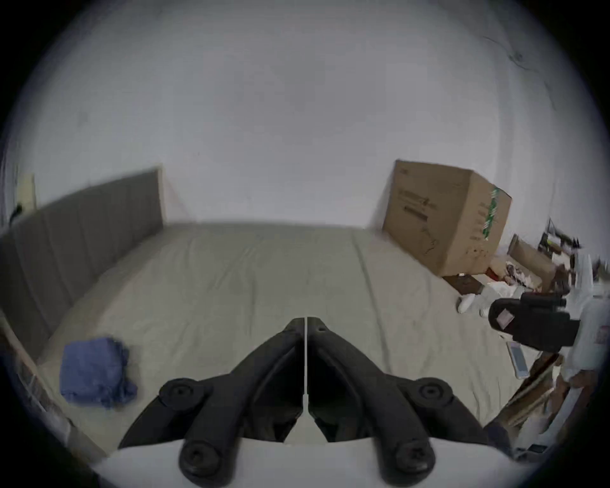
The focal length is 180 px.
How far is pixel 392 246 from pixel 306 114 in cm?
89.8

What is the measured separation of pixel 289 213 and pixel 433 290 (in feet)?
2.845

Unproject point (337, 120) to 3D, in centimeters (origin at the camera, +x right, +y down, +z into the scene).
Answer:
(19.1, -72.6, 88.8)

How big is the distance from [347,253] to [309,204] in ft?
1.375

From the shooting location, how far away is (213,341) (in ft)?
1.177

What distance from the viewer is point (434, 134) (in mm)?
947

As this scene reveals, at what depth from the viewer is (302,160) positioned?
97.1 centimetres

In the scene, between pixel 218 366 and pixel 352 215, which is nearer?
pixel 218 366

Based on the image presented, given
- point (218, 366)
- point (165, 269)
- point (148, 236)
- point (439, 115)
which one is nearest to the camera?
point (218, 366)

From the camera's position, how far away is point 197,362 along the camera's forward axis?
29.7 cm

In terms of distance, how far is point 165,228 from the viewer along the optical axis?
1.002 metres

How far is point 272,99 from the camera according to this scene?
2.612 feet

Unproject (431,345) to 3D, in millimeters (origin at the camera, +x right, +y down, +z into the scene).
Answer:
(327, 261, 346)

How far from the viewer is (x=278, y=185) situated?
3.332 feet

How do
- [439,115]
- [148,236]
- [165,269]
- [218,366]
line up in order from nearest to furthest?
1. [218,366]
2. [165,269]
3. [148,236]
4. [439,115]

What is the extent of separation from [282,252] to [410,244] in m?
0.700

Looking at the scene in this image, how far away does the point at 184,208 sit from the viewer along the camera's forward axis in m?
0.988

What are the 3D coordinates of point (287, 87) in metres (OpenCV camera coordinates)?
(-0.102, -0.897, 0.771)

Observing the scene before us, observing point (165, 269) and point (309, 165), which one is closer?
point (165, 269)

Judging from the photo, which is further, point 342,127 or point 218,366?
point 342,127

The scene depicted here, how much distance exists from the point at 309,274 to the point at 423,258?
60.4 centimetres

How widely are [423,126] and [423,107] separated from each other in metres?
0.155

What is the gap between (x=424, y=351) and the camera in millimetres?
334
